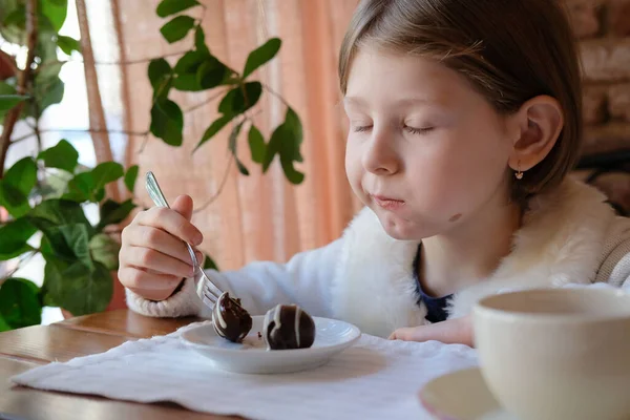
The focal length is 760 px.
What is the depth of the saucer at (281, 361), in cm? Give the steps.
Edge pixels: (180, 335), (360, 335)
True span ~ 14.9 cm
Span in pixels = 360 - 180 = 180 px
Depth = focal length * true span / span in pixels = 760 * 14.9 / 180 = 62.9 cm
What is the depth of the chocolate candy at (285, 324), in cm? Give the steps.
Edge pixels: (263, 327), (315, 327)
True span ~ 4.6 cm
Span in pixels = 315 - 263 = 52 px
Depth = focal length * true span / span in pixels = 760 * 4.6 / 52 = 67.2 cm
